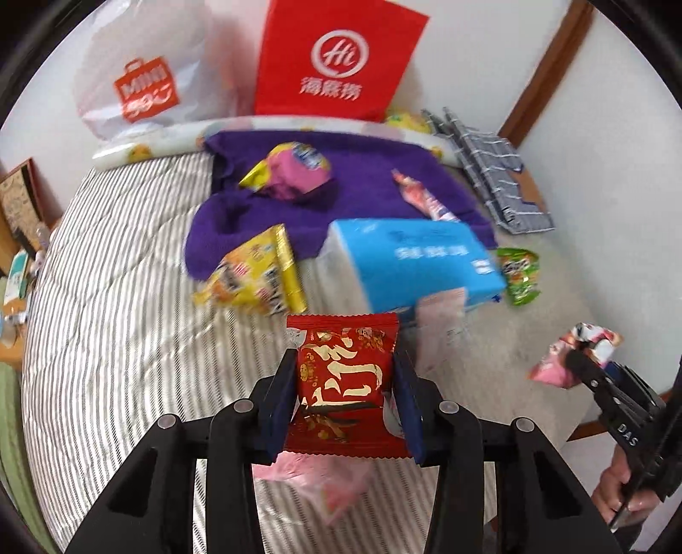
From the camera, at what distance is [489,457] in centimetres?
6.0

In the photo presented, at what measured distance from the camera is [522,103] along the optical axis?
1.544 ft

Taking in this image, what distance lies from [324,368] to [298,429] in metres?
0.028

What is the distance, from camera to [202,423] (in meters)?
0.069

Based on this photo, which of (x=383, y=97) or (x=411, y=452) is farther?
(x=383, y=97)

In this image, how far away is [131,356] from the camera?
0.150 m

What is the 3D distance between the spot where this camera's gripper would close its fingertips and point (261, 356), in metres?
0.085

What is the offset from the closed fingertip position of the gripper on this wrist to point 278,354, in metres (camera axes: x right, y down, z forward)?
(-0.050, 0.014, 0.060)

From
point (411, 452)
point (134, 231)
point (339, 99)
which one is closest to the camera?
point (411, 452)

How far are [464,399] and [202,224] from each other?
274mm

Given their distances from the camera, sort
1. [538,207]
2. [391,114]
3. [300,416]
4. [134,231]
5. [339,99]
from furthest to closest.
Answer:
1. [538,207]
2. [391,114]
3. [339,99]
4. [134,231]
5. [300,416]

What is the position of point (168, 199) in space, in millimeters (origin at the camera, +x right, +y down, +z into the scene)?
(-205, -105, 241)

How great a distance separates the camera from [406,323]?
18.3 cm

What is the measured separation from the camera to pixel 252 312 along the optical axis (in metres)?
0.202

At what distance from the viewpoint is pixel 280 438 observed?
7.3cm

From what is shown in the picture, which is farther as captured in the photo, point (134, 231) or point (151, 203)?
point (151, 203)

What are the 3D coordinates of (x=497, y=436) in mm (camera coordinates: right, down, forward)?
(47, 46, 62)

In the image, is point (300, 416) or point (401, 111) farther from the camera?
point (401, 111)

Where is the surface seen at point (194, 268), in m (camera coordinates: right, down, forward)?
(-0.126, -0.018, 0.193)

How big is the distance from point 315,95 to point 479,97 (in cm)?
46.2

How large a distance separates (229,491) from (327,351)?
7.0 centimetres

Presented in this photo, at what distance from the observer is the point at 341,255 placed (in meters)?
0.192

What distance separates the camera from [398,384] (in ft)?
0.312

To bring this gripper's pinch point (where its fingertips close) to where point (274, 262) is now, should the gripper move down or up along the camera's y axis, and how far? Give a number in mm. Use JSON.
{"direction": "up", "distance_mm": 55}

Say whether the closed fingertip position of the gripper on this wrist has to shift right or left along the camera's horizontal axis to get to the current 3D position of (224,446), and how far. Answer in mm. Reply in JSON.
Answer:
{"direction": "left", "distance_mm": 32}

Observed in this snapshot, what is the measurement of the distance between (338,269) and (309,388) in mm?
117

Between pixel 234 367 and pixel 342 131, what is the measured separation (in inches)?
13.71
